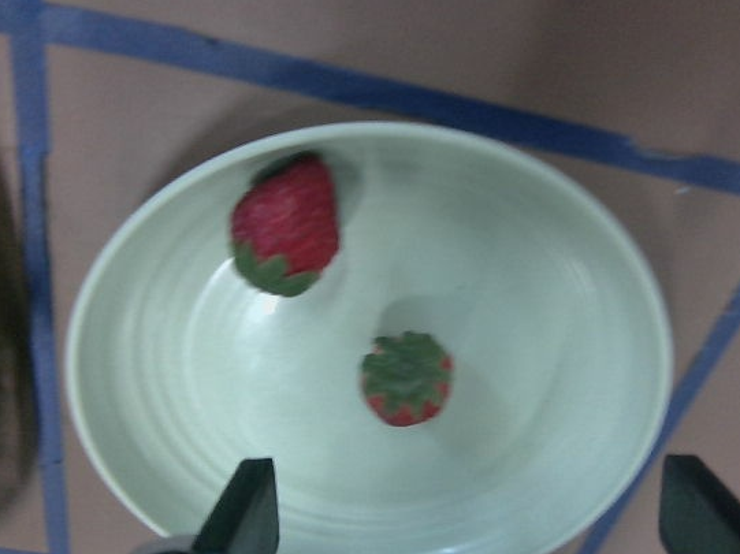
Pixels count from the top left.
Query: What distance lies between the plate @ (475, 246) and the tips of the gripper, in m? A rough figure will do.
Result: 0.07
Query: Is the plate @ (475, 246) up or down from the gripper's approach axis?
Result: up
